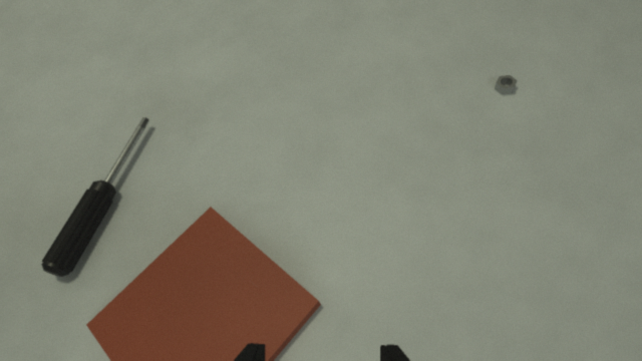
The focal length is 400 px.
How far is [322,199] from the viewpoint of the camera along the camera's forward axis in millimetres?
276

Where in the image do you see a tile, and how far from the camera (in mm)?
[205, 301], 243 mm

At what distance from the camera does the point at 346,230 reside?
260mm

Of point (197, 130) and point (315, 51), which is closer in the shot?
point (197, 130)

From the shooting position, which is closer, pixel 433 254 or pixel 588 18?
pixel 433 254

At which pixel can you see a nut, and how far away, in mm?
(508, 81), 299 mm

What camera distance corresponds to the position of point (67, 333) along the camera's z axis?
0.839 ft

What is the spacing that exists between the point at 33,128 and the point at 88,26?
5.88 inches

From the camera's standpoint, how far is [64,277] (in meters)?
0.279

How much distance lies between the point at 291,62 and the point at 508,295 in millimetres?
253

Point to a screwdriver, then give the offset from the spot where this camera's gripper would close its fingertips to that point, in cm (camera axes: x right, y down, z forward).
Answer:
[86,216], offset (-16.7, -4.1, 13.7)

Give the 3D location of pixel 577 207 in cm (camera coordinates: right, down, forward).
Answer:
(15.4, 1.6, 24.2)

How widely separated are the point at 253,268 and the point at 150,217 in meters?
0.098

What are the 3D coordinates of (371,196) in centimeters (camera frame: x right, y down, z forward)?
(3.4, 1.0, 27.1)

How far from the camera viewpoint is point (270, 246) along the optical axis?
26.4cm

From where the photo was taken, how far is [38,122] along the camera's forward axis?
14.78 inches

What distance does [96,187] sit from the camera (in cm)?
29.4

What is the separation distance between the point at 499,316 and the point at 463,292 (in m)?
0.021

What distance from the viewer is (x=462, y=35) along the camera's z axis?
0.338 metres

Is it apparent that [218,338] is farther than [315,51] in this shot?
No
